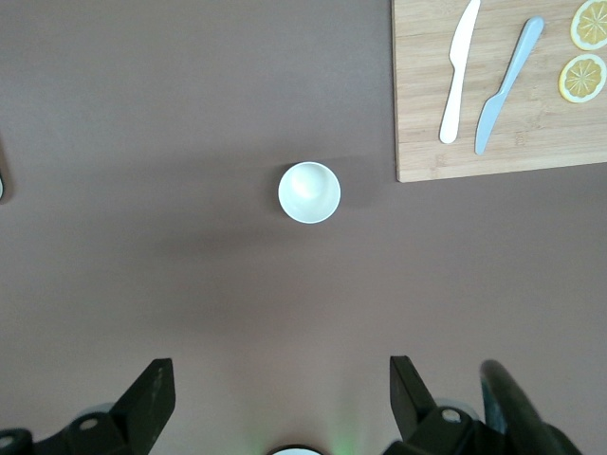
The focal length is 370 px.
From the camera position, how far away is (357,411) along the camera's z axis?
65.4 centimetres

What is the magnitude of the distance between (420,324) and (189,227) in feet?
1.31

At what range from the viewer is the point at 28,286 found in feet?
1.88

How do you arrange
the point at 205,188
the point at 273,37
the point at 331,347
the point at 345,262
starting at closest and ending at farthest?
1. the point at 273,37
2. the point at 205,188
3. the point at 345,262
4. the point at 331,347

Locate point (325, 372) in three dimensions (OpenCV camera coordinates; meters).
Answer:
(0.035, 0.245, 0.626)

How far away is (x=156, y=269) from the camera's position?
566 mm

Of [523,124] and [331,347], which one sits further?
[331,347]

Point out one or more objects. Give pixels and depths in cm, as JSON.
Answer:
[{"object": "bamboo cutting board", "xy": [417, 142], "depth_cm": 49.7}]

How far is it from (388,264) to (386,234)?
0.05 meters

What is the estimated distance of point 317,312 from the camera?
23.25 inches

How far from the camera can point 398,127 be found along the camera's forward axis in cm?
49.1

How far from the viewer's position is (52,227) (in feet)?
1.78

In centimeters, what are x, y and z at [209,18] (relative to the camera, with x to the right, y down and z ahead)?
(-12.2, -26.7, 46.1)

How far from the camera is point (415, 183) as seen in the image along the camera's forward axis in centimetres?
52.9

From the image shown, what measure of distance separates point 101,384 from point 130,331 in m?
0.12

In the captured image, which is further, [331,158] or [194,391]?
[194,391]

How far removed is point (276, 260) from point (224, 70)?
27.6cm

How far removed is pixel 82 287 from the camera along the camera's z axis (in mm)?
574
